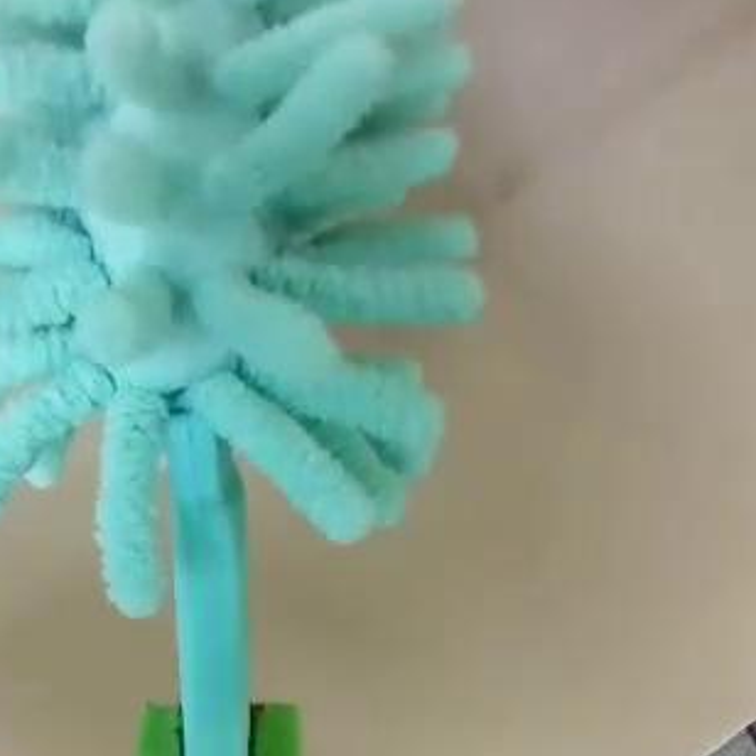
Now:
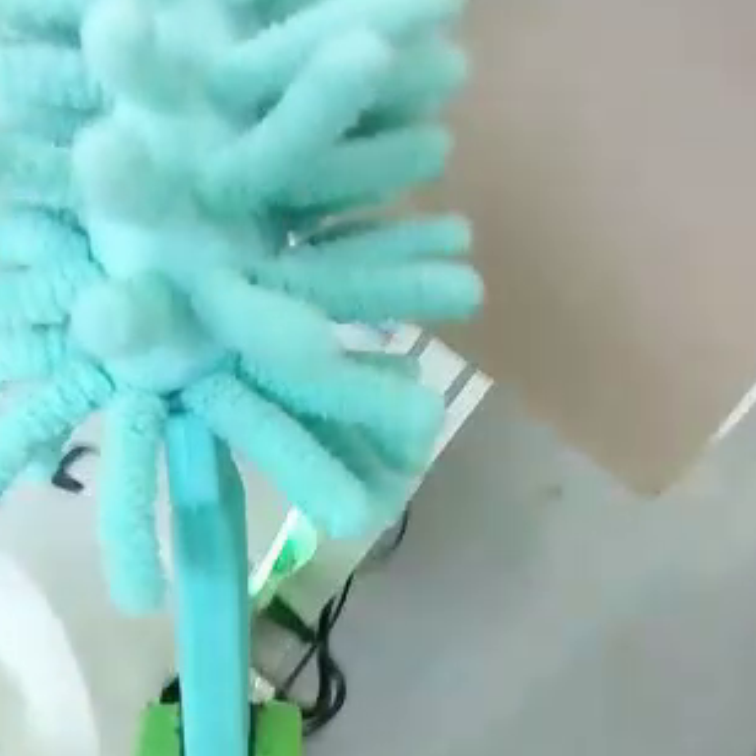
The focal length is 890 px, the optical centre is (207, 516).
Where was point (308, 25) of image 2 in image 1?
moved
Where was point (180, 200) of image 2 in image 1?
moved
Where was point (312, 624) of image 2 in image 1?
out of view
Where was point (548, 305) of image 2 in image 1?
out of view
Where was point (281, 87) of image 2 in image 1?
moved
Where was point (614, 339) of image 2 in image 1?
out of view
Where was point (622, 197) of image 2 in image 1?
out of view
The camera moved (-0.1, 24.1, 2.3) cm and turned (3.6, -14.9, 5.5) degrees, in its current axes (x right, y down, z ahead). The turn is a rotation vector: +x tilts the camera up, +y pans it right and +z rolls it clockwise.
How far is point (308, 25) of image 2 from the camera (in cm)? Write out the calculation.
In image 1: it moved, so can't triangulate
Estimated depth ~ 8.6 cm
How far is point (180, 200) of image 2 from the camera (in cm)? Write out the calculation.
In image 1: it moved, so can't triangulate
Estimated depth ~ 9.1 cm
